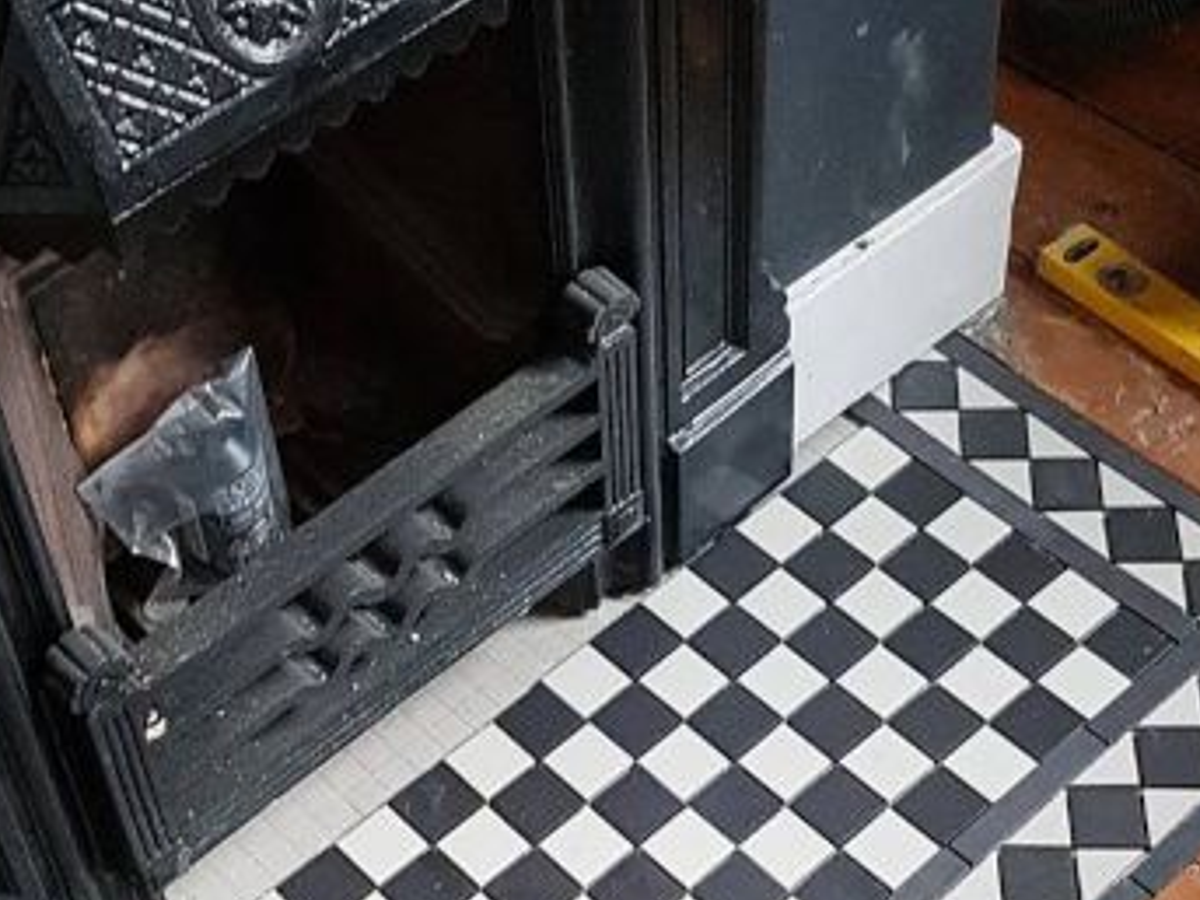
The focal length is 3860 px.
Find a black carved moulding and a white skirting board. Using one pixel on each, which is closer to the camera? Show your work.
Black carved moulding: at (243, 8), depth ≈ 222.7 cm
White skirting board: at (900, 285), depth ≈ 289.3 cm
Compare the depths: 222.7 < 289.3
Answer: black carved moulding
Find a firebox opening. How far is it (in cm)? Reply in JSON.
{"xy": [292, 288], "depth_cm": 275.1}
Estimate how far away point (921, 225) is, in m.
2.866
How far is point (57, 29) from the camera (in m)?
2.157
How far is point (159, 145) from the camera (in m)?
2.212
